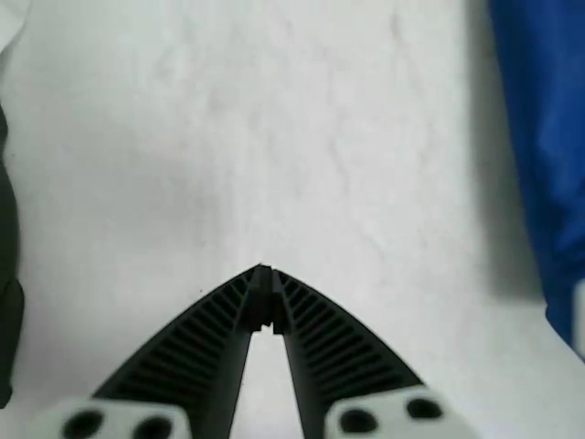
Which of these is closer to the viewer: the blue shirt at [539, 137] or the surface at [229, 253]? blue shirt at [539, 137]
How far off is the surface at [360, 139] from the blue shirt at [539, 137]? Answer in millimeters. 61
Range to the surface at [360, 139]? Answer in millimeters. 160
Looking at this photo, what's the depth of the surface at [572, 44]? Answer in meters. 0.138
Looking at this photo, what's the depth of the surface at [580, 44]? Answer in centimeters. 13.8
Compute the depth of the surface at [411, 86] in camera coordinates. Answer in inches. 6.1
